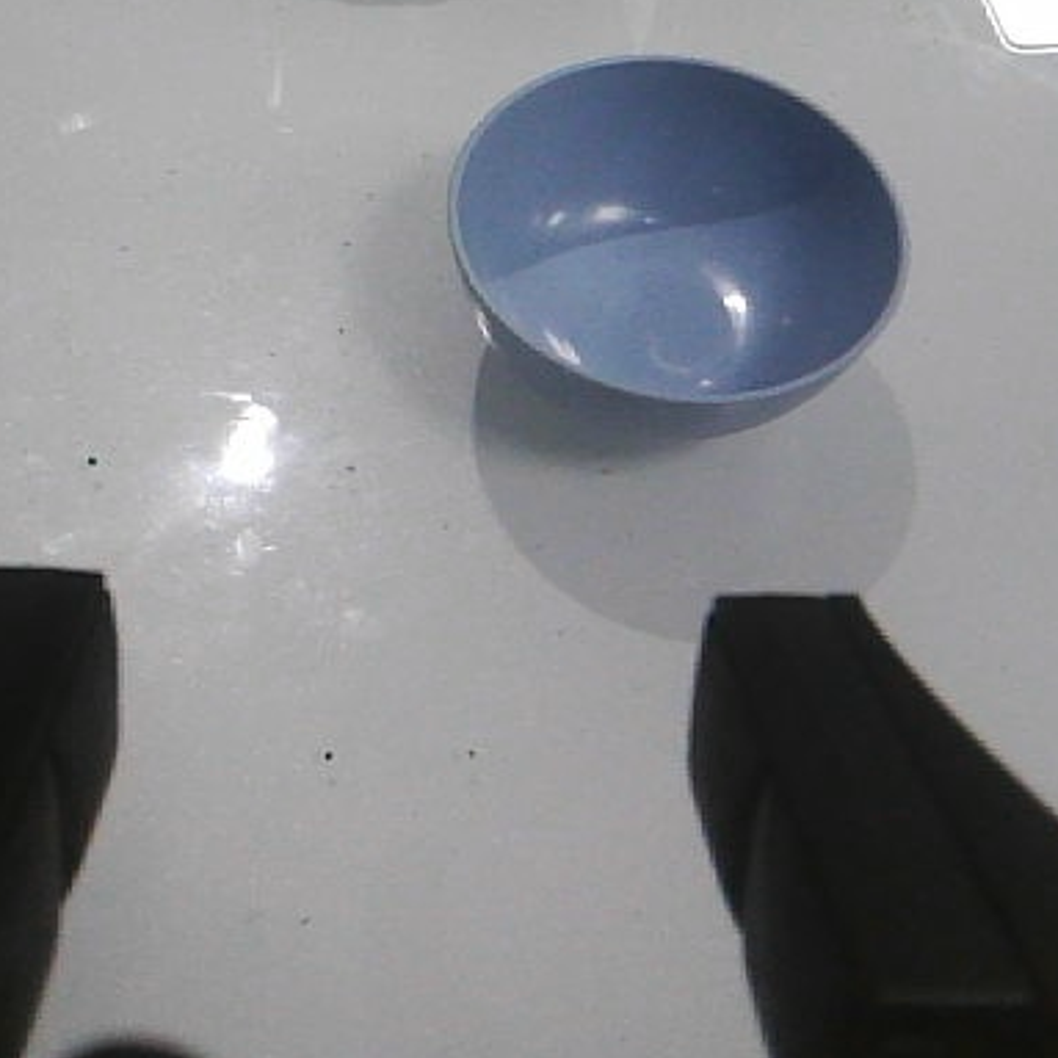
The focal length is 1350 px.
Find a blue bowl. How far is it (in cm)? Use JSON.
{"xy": [675, 236], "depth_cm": 45.7}
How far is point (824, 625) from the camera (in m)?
0.106
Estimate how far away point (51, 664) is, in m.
0.100
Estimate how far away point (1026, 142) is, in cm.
49.5
